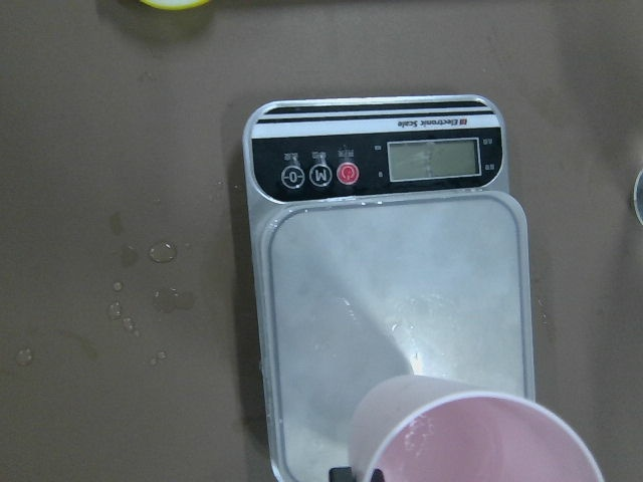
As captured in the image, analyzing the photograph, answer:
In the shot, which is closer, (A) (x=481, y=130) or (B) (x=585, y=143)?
(A) (x=481, y=130)

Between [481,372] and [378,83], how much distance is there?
0.170 metres

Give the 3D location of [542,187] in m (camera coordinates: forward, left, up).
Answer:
(0.297, -0.140, 0.036)

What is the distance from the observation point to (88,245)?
23.7 centimetres

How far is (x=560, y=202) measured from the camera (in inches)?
11.82

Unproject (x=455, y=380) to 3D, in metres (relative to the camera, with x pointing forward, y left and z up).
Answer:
(0.245, -0.070, -0.072)

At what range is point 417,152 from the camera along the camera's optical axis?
10.00 inches

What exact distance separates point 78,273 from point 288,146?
124mm

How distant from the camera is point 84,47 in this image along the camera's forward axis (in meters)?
0.233

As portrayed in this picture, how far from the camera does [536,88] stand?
0.292m

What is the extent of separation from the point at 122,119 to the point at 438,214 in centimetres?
16.9

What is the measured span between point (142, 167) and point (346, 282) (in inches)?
4.75

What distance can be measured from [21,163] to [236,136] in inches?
4.16

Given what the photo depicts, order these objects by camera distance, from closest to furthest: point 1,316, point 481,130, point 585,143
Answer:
point 1,316
point 481,130
point 585,143

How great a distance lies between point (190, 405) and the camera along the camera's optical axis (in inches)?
9.92

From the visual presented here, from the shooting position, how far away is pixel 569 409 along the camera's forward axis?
0.308 m

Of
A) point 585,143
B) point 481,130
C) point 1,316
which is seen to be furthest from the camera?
point 585,143

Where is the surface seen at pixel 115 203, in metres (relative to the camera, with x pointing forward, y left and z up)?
(0.239, 0.106, 0.021)

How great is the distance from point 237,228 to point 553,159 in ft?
0.666

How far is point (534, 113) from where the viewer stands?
29.3 cm

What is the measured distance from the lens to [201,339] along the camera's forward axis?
252 millimetres

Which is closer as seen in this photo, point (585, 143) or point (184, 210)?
point (184, 210)

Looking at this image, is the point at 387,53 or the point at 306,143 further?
the point at 387,53
